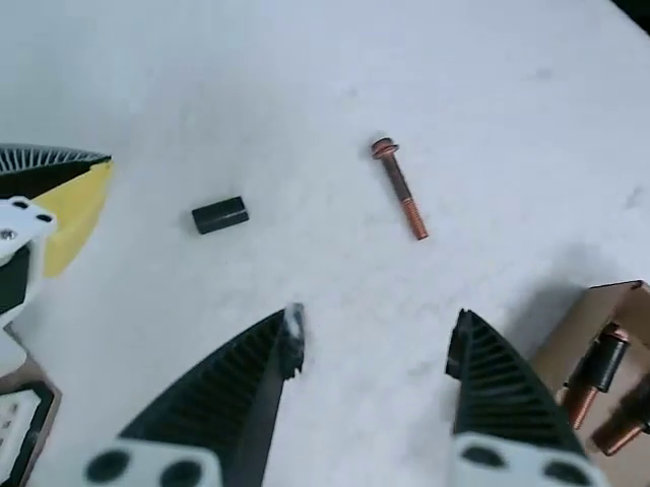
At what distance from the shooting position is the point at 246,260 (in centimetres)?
29.8

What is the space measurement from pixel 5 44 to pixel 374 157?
260mm

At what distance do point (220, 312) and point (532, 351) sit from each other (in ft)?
0.69

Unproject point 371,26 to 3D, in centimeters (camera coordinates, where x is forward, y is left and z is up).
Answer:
(34.1, -2.8, 16.1)

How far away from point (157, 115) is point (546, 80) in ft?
0.95

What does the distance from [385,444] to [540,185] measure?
21.3cm

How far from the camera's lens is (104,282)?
0.28 metres

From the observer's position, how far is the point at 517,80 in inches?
13.78

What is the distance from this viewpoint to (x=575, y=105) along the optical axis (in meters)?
0.35

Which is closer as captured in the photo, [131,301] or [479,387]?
[479,387]

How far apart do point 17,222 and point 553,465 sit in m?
0.20

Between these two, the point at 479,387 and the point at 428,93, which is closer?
the point at 479,387

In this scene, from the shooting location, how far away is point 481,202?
1.072 feet

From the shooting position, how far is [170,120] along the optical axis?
0.31 m

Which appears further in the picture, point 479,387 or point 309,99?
point 309,99

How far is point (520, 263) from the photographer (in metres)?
0.32

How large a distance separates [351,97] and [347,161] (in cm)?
4.8

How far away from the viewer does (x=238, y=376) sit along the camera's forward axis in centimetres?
10.2

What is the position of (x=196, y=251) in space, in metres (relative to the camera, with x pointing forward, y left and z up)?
(0.295, 0.089, -0.005)

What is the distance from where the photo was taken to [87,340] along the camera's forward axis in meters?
0.28

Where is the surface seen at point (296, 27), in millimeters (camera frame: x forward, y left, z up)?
(333, 27, 157)
